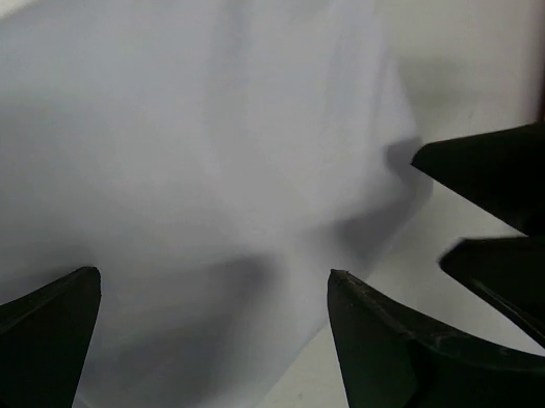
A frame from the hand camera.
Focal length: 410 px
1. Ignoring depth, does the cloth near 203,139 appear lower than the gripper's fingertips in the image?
No.
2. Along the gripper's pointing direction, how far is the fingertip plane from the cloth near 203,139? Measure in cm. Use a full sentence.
Projected onto the approach axis, the distance from the fingertips to the cloth near 203,139 comes to 8.0 centimeters.
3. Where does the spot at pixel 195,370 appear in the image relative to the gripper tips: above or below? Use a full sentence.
In the image, the spot at pixel 195,370 is below the gripper tips.
